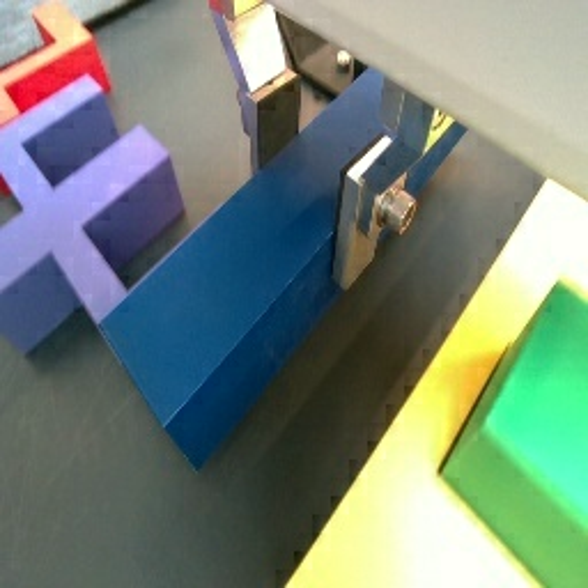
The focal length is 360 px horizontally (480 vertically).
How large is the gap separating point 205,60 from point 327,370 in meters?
0.218

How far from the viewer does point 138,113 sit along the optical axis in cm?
25.1

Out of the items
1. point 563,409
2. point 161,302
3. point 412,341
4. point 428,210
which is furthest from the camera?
point 428,210

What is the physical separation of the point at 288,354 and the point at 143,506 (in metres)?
0.072

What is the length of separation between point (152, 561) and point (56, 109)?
0.189 m

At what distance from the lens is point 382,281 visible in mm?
179

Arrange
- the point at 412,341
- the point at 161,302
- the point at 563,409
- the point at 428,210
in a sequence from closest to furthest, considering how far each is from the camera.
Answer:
1. the point at 563,409
2. the point at 161,302
3. the point at 412,341
4. the point at 428,210

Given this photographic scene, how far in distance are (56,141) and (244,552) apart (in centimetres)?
19.3

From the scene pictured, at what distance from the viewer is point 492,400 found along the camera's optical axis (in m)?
0.073

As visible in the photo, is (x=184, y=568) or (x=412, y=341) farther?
(x=412, y=341)

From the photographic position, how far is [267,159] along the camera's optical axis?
0.523 ft

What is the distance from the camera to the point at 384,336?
6.51 inches

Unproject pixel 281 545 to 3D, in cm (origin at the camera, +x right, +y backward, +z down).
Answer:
(-0.2, -12.9, 6.7)

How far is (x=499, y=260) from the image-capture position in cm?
11.6

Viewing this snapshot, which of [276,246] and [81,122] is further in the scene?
[81,122]

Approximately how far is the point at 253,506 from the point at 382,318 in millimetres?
85

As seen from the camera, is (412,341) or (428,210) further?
(428,210)

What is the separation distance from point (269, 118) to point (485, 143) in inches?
6.01

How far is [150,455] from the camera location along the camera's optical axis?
0.477ft

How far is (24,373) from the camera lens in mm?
164

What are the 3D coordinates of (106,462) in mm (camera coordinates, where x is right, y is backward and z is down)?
(-73, -145, 51)

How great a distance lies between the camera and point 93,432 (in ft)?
0.494

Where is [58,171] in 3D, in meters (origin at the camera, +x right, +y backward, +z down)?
(-0.135, -0.211, -0.056)
